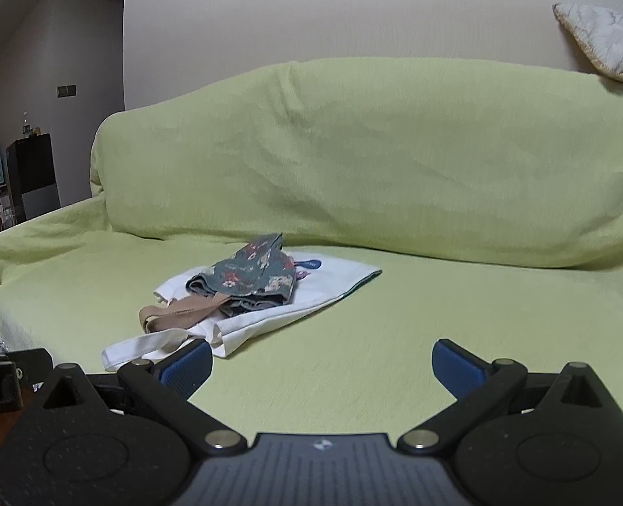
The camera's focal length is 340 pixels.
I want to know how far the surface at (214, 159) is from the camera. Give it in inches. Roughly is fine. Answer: 33 in
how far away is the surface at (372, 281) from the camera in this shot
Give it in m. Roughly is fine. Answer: 0.63 m
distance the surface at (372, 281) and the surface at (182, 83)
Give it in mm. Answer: 1023 mm
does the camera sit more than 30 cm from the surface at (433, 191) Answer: Yep
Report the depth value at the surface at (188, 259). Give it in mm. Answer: 837 mm
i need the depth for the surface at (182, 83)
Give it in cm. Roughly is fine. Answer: 109 cm
